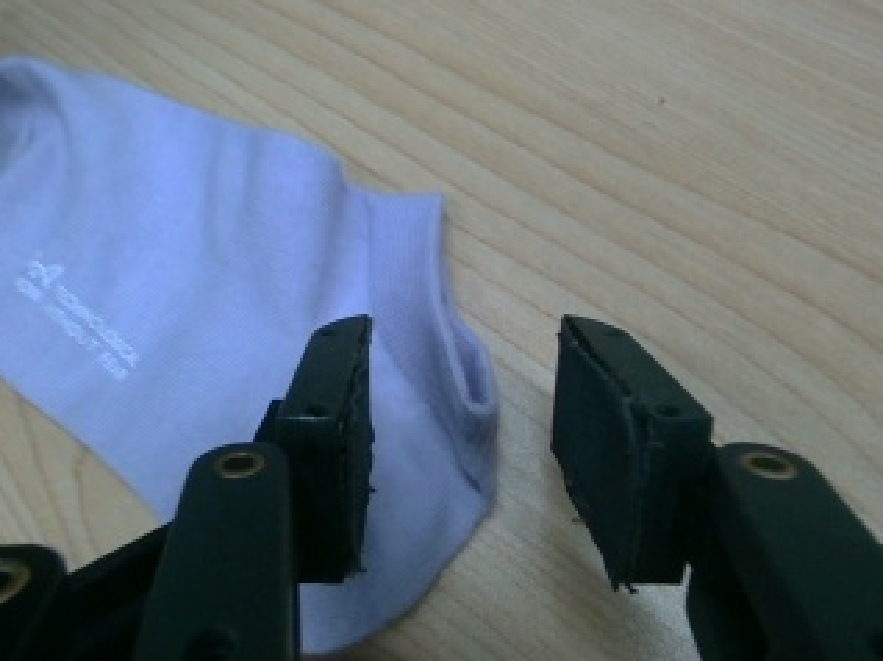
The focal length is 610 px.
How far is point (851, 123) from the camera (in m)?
0.144
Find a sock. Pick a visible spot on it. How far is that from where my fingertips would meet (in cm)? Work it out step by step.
Where the fingertips would meet: pixel (460, 362), depth ≈ 11.2 cm
Sock: pixel (129, 240), depth ≈ 14.5 cm
Ahead = object depth - fingertip depth = 14.5 - 11.2 = 3.3 cm
Right of the fingertips ≈ -7.7 cm
Down from the fingertips ≈ -2.8 cm
Distance = √(ahead² + right² + down²) = √(3.3² + (-7.7)² + (-2.8)²) = 8.8 cm
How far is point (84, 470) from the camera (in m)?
0.127
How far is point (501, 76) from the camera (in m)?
0.162
